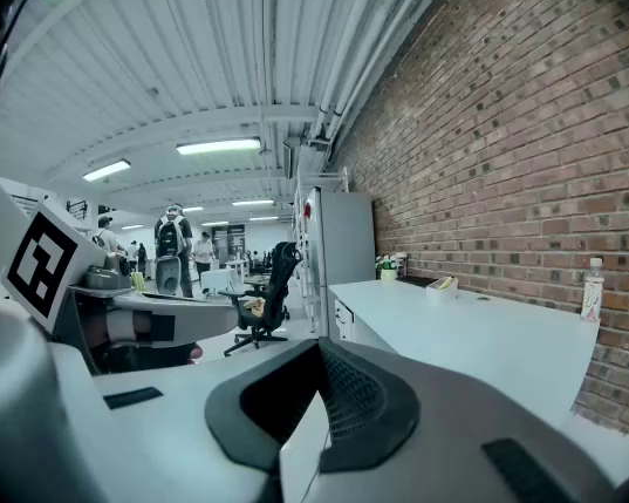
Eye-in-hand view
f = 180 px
Of the spot at (x=206, y=274) and the spot at (x=327, y=221), the camera is farther from the spot at (x=206, y=274).
The photo places the spot at (x=233, y=142) at a depth of 199 cm.
The estimated distance from the spot at (x=411, y=101) to the spot at (x=398, y=232) is 97 cm.
The difference in camera distance, the spot at (x=217, y=209) minus the spot at (x=411, y=101), is 311 cm.
Relative to the camera, the spot at (x=187, y=133) is deeper than the spot at (x=398, y=232) by 74 cm.
